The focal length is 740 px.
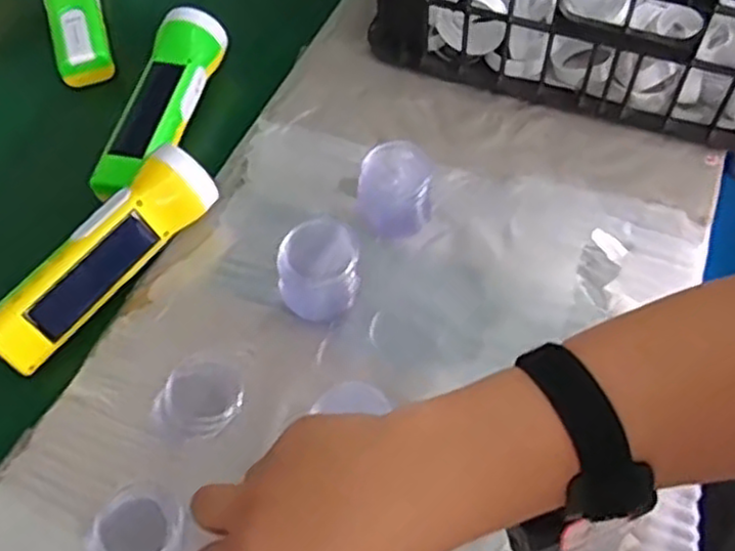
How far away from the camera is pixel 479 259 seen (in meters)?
0.49

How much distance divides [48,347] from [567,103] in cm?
40.3

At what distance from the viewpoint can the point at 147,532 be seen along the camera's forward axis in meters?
0.40

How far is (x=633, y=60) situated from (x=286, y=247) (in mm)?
291

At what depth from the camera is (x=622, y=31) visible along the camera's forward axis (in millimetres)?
492

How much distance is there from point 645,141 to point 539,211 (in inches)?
4.13

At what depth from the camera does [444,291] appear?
47.8 cm

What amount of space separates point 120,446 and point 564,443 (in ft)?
0.84

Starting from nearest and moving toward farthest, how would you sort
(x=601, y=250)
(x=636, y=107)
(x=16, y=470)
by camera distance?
(x=16, y=470)
(x=601, y=250)
(x=636, y=107)

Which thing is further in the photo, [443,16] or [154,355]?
[443,16]

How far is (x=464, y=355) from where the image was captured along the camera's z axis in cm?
45.1

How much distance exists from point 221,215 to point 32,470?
19.7 cm

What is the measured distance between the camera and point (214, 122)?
60.9 cm

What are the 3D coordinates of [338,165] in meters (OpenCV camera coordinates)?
(-0.021, -0.081, 0.538)

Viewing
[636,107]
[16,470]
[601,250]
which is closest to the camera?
[16,470]

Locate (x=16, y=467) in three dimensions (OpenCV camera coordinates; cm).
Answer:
(-19.7, 10.7, 42.5)

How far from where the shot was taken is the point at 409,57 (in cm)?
58.4

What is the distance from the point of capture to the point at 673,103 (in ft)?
1.76

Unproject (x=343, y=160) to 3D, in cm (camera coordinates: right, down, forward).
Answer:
(-1.7, -8.5, 54.0)

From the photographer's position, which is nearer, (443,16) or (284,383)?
(284,383)

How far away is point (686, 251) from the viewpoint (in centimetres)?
48.5

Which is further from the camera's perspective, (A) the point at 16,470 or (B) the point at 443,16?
(B) the point at 443,16

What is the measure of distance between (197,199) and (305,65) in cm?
18.4
